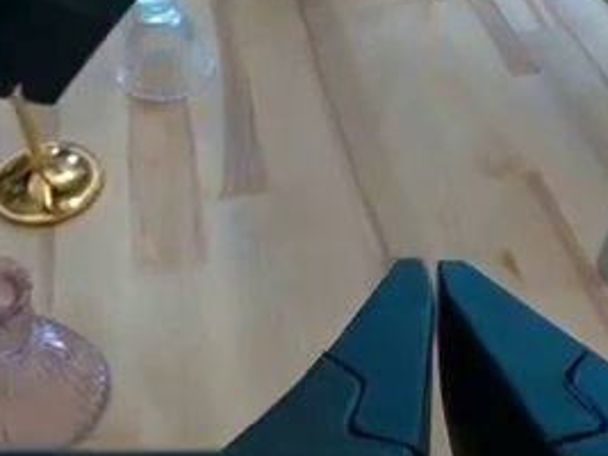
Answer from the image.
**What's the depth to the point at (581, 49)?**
22.3 inches or so.

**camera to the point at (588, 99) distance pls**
I'd say 20.8 inches.

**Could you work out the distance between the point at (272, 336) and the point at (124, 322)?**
approx 3.2 inches

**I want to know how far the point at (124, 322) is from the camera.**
The depth is 16.3 inches.

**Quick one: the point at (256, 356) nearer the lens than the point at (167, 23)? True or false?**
true

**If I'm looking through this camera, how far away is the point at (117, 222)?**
Roughly 18.1 inches from the viewpoint.

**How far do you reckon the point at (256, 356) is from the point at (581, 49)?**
14.4 inches

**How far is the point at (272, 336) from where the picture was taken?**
Close to 16.0 inches.

